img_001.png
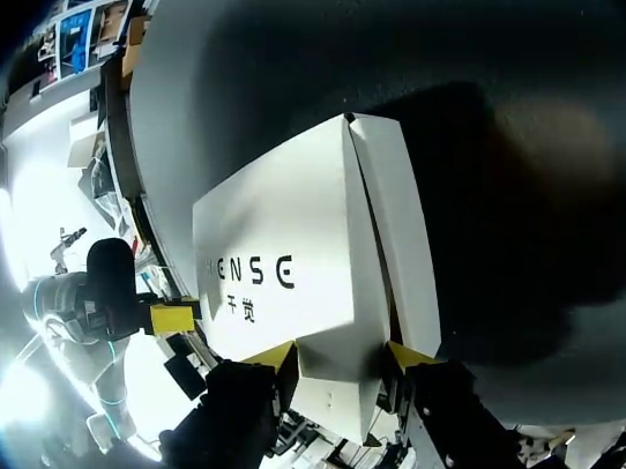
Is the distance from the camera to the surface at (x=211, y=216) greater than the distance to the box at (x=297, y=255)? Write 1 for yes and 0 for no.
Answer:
1
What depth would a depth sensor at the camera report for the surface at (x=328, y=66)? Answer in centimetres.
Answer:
11.6 cm
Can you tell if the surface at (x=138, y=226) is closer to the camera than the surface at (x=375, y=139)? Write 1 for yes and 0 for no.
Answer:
0
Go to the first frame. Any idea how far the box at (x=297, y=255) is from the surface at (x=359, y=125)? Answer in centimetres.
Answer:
5.9 cm
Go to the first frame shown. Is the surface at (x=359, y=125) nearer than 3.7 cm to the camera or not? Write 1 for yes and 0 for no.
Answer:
0
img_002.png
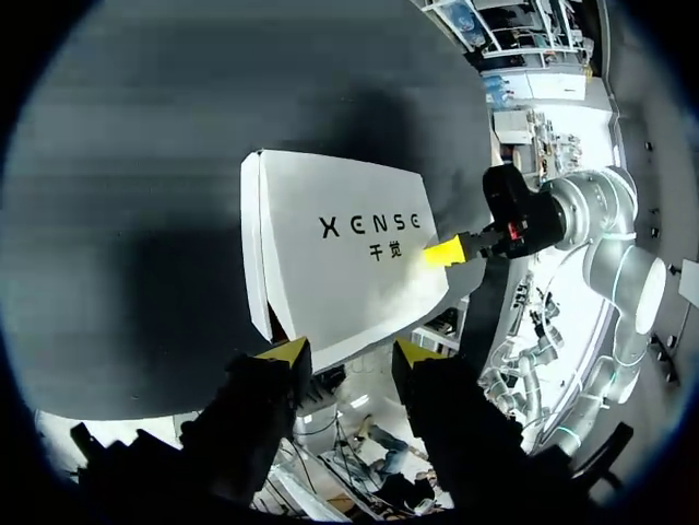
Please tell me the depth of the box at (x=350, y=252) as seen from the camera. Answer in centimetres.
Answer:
16.6 cm
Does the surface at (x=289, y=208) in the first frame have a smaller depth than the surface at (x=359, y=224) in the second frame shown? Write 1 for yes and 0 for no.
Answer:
1
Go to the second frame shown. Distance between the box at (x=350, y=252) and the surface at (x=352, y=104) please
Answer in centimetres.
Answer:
18.0 cm
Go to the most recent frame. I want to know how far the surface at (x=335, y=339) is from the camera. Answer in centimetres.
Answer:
14.5 cm
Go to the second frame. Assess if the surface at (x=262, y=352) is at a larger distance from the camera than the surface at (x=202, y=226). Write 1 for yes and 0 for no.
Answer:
1
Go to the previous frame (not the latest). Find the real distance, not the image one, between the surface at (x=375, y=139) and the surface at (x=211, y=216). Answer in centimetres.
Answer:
14.0 cm
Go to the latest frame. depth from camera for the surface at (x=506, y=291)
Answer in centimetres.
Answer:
101.7 cm
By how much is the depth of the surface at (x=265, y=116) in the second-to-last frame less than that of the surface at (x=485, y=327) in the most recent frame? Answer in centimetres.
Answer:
93.0 cm
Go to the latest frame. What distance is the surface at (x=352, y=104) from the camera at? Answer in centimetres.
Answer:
22.3 cm
